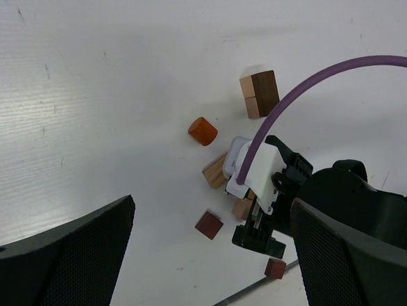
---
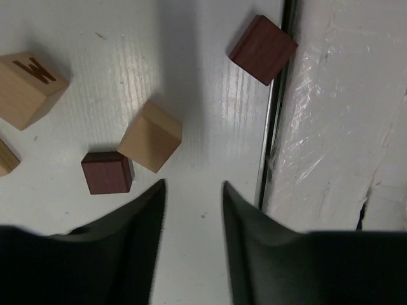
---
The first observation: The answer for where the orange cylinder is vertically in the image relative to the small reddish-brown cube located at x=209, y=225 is up.
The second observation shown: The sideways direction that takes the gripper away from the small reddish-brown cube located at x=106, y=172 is right.
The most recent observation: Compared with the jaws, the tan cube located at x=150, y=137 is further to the left in the image.
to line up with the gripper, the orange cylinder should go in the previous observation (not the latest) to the right.
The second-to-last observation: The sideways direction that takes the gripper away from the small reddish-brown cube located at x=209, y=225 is right.
